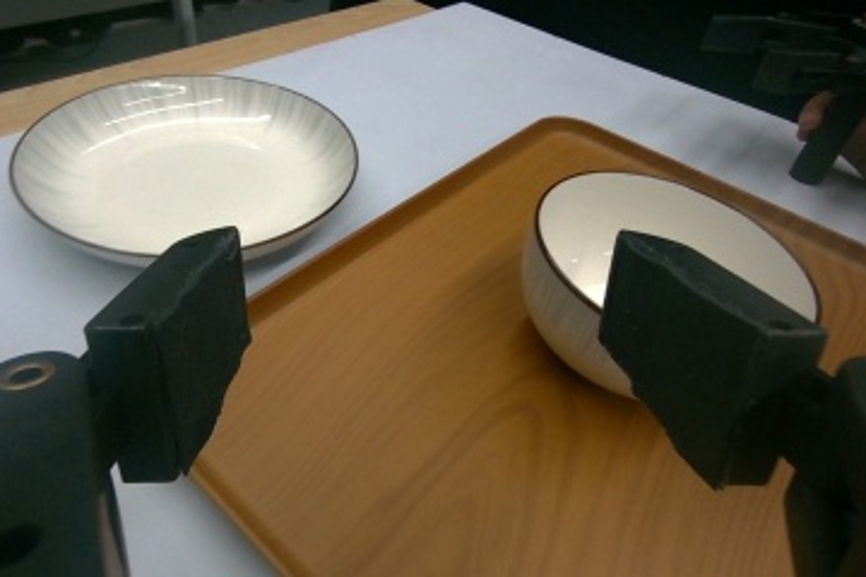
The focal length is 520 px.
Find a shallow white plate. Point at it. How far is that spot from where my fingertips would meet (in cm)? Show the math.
Where the fingertips would meet: pixel (412, 266), depth ≈ 10.8 cm
Shallow white plate: pixel (171, 157), depth ≈ 32.6 cm
Forward = object depth - fingertip depth = 32.6 - 10.8 = 21.8 cm
Right of the fingertips ≈ -14.1 cm
Down from the fingertips ≈ -7.8 cm
Distance = √(forward² + right² + down²) = √(21.8² + (-14.1)² + (-7.8)²) = 27.1 cm
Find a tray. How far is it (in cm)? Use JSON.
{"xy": [419, 453], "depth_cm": 20.9}
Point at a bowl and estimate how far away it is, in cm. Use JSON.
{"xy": [604, 203], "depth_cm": 25.6}
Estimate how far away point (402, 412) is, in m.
0.22
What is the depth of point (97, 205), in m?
0.28
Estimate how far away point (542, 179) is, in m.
0.37
